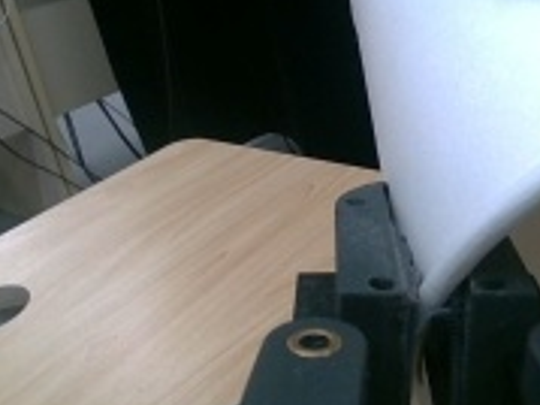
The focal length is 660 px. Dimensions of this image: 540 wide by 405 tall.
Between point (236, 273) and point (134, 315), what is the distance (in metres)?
0.07

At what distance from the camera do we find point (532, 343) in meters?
0.07

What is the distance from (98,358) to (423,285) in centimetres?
30.7

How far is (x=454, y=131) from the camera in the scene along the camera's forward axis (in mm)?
85

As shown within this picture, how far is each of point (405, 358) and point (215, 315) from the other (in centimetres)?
29.9

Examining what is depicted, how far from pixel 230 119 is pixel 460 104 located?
1511 mm

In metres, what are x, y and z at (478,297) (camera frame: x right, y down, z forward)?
(0.025, 0.011, 0.076)

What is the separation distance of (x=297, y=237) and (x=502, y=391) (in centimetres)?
35.6

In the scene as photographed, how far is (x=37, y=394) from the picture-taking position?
0.34m

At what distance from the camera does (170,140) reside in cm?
156.6

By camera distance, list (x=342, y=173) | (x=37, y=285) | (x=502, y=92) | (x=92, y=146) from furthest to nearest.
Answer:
(x=92, y=146) → (x=342, y=173) → (x=37, y=285) → (x=502, y=92)

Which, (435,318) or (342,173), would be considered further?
(342,173)

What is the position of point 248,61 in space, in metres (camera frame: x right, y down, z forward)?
(-0.044, -0.327, 1.540)

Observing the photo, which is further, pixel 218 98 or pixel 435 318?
pixel 218 98

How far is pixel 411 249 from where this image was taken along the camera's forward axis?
9.2 cm

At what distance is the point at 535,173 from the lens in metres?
0.07

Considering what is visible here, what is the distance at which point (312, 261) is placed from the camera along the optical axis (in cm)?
40.4

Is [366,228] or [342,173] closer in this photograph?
[366,228]

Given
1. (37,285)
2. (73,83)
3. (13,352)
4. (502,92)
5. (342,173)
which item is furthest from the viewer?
(73,83)

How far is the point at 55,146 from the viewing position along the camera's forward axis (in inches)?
65.25

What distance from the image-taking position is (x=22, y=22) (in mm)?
1536

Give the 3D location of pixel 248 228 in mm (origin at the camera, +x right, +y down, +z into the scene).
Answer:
(-13, 18, 457)

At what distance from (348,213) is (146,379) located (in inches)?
10.11
